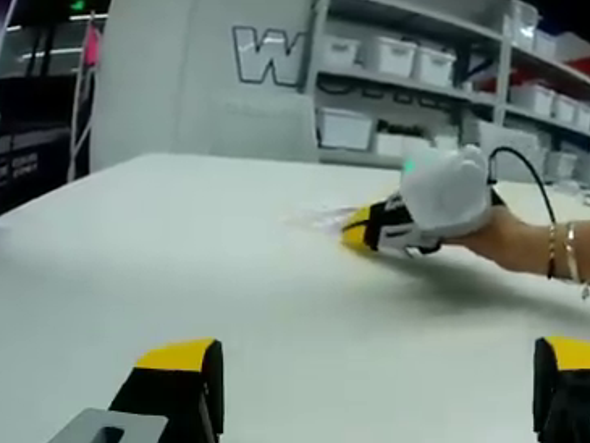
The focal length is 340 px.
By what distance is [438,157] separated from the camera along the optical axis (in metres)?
0.246

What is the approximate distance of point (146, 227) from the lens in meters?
0.401

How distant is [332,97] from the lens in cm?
284.4

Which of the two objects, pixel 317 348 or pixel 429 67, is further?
pixel 429 67

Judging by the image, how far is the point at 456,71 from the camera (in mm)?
2815

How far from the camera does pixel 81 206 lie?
44.5 cm

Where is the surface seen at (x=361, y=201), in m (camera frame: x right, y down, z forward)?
(0.125, -0.038, 0.640)

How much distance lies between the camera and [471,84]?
2.599 meters

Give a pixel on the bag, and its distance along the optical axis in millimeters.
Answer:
(324, 217), 498 millimeters

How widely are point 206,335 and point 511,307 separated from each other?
0.252 metres

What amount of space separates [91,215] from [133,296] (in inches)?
9.28

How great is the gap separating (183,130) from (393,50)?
5.723ft

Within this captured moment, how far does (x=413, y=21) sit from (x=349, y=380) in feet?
9.129

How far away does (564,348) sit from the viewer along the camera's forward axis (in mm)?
77

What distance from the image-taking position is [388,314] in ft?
0.831

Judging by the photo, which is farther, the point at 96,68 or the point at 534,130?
the point at 534,130

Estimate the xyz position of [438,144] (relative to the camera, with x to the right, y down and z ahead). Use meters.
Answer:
(1.226, -0.662, 2.715)

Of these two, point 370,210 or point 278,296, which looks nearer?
point 278,296
